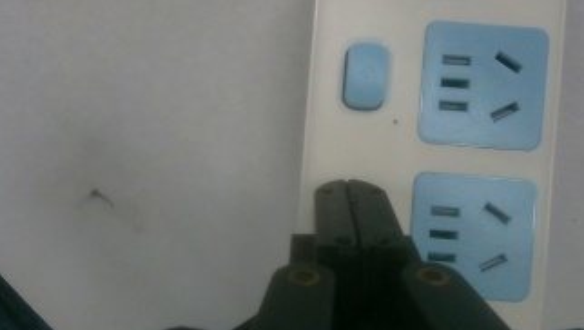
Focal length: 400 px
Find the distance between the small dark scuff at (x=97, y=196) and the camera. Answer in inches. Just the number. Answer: 5.7
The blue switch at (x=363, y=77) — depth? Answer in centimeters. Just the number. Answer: 10.8
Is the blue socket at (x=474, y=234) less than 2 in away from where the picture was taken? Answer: no
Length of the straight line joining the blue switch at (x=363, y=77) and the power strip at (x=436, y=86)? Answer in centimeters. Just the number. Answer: 2.0
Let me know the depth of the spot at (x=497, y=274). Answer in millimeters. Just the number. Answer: 104
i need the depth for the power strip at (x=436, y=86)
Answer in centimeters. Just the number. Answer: 10.8
